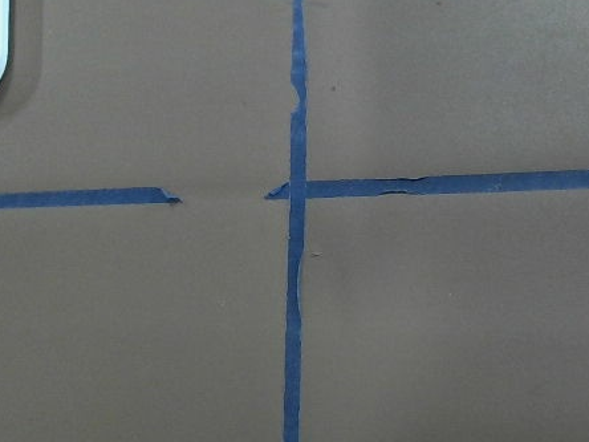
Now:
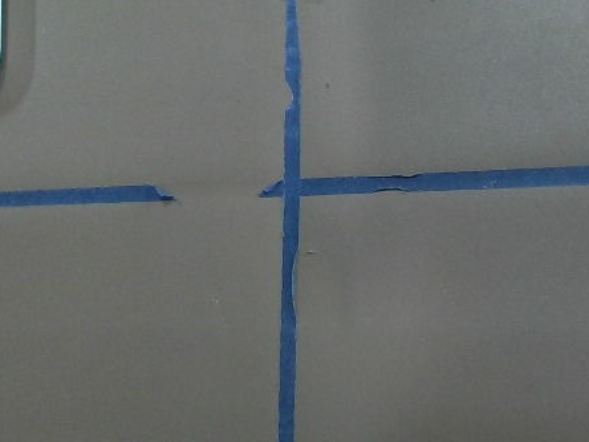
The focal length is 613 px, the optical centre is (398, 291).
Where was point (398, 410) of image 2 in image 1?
[403, 412]
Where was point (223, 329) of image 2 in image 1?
[228, 331]
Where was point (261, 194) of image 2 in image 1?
[267, 196]
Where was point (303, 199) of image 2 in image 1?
[308, 202]
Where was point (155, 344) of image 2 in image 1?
[161, 345]
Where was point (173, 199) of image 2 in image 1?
[179, 201]
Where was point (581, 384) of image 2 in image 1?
[586, 387]
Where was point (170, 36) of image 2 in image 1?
[177, 39]
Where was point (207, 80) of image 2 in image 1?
[213, 82]
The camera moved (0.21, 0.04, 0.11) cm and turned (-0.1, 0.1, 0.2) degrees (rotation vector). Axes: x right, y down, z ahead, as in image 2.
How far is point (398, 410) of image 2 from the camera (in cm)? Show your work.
Same point in image 1: (403, 412)
Lens distortion: small
Corrected for the turn = (403, 412) rotated by (0.1, -0.1, -0.2) degrees = (402, 411)
Disparity in x = 402 - 398 = 4 px, too small to triangulate
Estimated depth ≈ 33.4 cm
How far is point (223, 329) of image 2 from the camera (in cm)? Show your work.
Same point in image 1: (228, 331)
Lens distortion: small
Corrected for the turn = (228, 331) rotated by (0.1, -0.1, -0.2) degrees = (227, 331)
Disparity in x = 227 - 223 = 4 px, too small to triangulate
Estimated depth ≈ 35.6 cm
